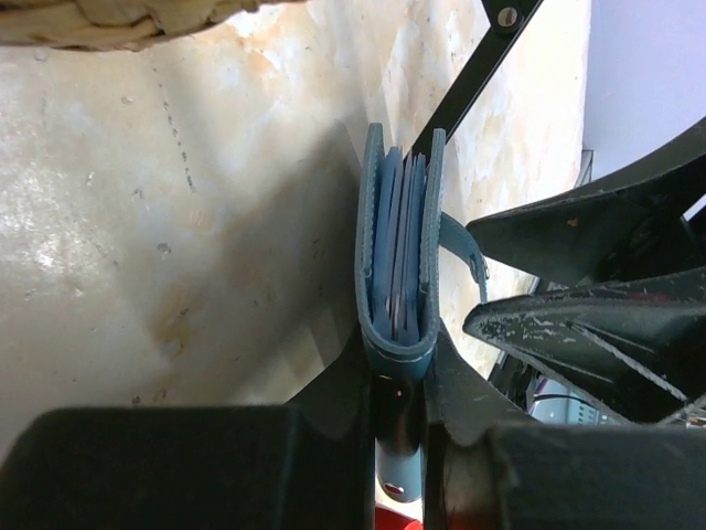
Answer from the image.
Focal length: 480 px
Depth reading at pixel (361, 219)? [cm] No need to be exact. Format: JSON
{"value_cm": 11}
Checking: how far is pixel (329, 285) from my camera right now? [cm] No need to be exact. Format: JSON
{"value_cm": 15}
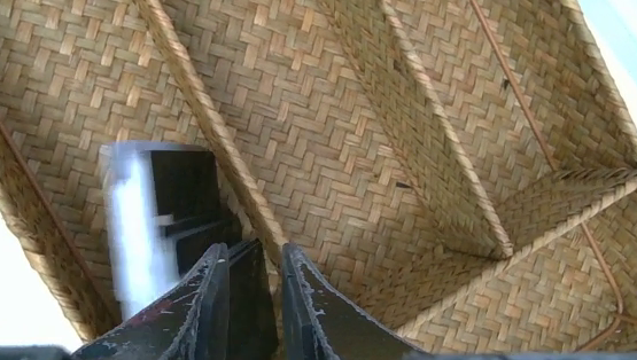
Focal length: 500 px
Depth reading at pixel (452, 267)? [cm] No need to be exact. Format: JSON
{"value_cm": 26}
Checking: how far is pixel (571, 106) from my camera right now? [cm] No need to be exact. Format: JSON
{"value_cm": 28}
